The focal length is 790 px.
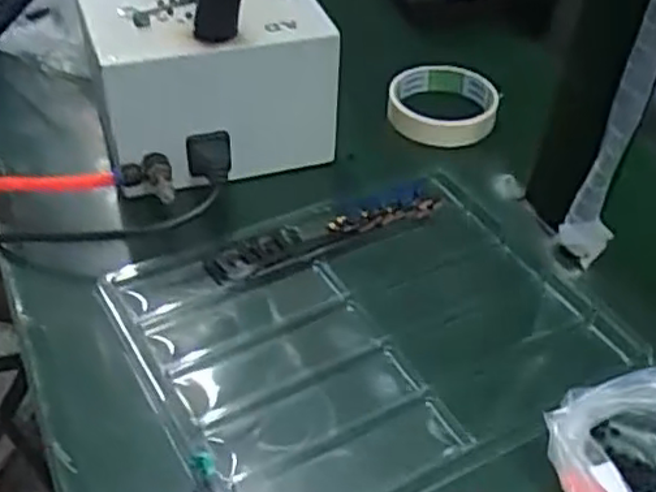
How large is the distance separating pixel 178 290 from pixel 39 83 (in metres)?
0.287

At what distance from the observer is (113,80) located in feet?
1.690

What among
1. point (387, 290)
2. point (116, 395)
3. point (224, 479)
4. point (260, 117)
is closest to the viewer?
point (224, 479)

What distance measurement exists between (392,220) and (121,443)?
244 mm

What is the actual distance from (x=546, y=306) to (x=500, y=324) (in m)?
0.037

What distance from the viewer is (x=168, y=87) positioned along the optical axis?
20.54 inches

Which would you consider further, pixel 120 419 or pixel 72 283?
pixel 72 283

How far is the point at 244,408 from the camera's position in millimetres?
427

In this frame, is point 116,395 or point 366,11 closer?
point 116,395

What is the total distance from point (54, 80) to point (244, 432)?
40.4 centimetres

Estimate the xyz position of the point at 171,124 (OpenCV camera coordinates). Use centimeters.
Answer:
(-10.4, -8.0, 53.8)

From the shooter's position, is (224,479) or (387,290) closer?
(224,479)

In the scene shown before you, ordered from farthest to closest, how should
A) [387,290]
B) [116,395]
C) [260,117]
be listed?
[260,117]
[387,290]
[116,395]

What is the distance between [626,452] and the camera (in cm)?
42.1

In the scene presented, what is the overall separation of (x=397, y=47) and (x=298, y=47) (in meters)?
0.412

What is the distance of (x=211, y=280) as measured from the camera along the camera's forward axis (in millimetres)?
511

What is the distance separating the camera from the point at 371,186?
592 millimetres

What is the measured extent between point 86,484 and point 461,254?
0.902 feet

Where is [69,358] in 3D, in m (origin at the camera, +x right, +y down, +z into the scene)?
(-0.151, 0.066, 0.459)

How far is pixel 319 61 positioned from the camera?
54.4 cm

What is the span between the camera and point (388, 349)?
466 millimetres

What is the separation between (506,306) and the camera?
0.491m

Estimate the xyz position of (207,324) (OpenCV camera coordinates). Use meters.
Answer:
(-0.074, 0.049, 0.481)
